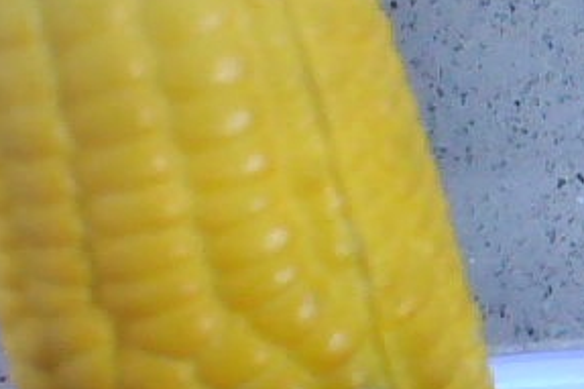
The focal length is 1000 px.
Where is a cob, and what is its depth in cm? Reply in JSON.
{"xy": [235, 314], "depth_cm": 8.4}
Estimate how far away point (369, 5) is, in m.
0.095
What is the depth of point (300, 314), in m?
0.085
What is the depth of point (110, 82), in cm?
8.1
